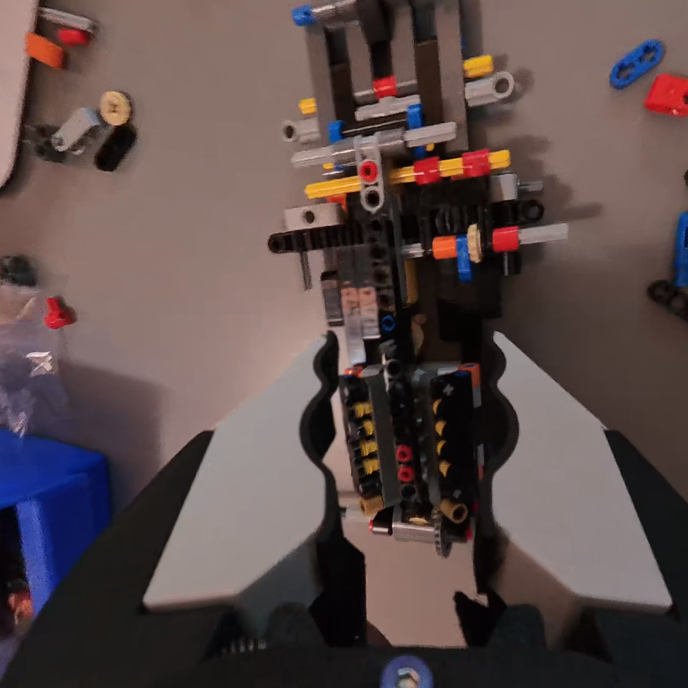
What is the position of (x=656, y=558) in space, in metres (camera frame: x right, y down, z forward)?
(0.048, 0.033, 0.057)

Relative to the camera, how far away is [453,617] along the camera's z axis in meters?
0.196

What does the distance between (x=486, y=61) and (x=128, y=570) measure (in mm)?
168

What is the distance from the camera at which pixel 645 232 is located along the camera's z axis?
142mm

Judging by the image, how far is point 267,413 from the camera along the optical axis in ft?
0.328

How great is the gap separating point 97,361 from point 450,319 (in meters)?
0.191

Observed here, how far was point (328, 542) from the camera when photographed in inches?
2.75

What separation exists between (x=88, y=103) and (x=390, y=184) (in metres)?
0.155

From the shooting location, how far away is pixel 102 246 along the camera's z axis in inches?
9.31

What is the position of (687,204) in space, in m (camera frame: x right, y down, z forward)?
(0.118, -0.047, 0.136)

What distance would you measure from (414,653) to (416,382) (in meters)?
0.114

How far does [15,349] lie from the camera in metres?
0.268

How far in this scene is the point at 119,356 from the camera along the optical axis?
0.809ft

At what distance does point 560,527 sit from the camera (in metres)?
0.064

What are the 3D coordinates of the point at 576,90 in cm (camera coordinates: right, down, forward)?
(8.0, -8.5, 14.5)

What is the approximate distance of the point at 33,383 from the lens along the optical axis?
269 mm
